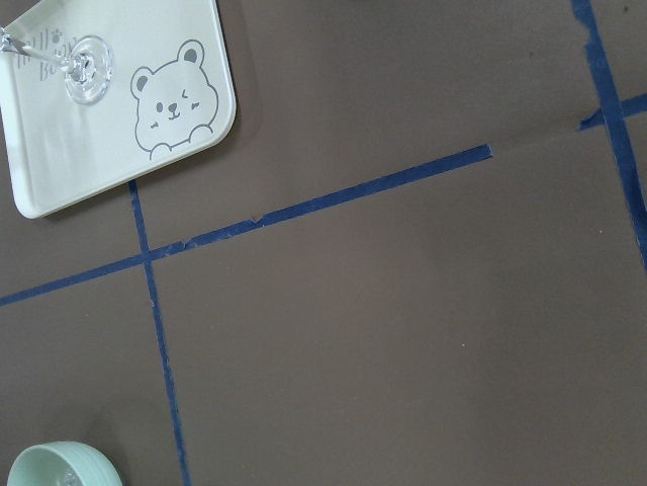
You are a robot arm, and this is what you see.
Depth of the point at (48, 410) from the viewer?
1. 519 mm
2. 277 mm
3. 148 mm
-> 1
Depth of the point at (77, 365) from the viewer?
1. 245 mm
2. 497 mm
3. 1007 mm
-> 2
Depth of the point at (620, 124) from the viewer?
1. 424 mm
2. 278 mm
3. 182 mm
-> 2
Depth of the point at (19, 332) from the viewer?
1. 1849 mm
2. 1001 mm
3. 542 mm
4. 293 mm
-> 3
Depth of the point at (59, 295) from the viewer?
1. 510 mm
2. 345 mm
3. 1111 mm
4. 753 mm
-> 1
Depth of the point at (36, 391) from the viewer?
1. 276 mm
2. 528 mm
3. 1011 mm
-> 2
